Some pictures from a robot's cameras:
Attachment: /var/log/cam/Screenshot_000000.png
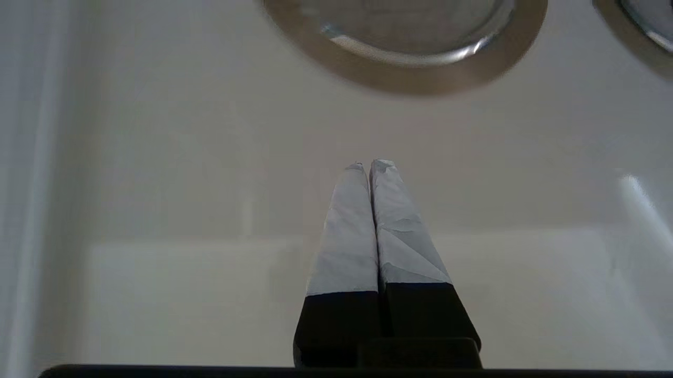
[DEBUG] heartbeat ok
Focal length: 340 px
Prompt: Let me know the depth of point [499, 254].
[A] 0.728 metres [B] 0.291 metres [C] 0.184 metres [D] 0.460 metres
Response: B

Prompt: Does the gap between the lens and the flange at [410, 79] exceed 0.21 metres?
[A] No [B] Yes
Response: B

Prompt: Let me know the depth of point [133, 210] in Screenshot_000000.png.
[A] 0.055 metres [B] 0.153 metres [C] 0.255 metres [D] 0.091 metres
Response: C

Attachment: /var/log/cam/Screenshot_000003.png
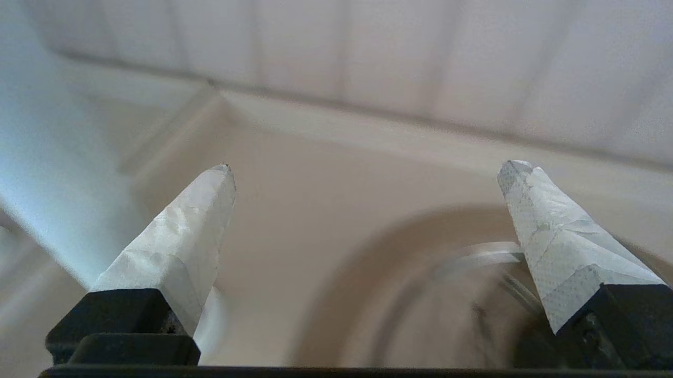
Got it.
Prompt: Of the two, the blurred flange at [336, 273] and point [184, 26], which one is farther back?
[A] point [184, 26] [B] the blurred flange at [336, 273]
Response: A

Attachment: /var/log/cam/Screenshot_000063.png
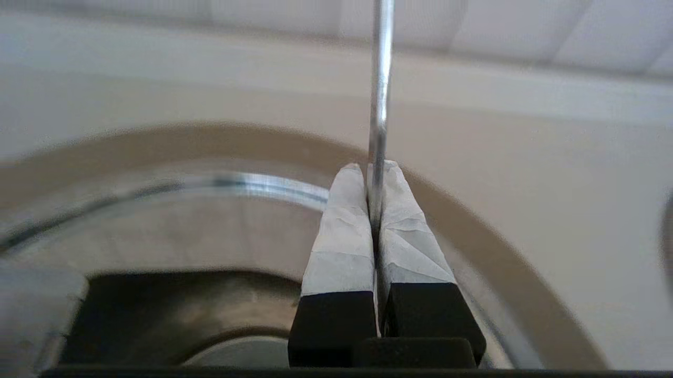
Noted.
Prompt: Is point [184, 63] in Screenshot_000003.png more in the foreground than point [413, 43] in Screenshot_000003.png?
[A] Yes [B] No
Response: B

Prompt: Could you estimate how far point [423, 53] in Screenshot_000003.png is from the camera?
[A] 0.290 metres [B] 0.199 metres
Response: A

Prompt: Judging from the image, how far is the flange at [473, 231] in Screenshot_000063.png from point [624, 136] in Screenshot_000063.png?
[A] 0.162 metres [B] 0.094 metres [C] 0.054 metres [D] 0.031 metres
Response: A

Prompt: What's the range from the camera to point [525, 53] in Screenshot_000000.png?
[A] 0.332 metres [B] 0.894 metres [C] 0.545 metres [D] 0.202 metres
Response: A

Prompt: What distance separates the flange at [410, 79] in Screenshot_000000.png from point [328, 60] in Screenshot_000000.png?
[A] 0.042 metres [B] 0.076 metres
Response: B

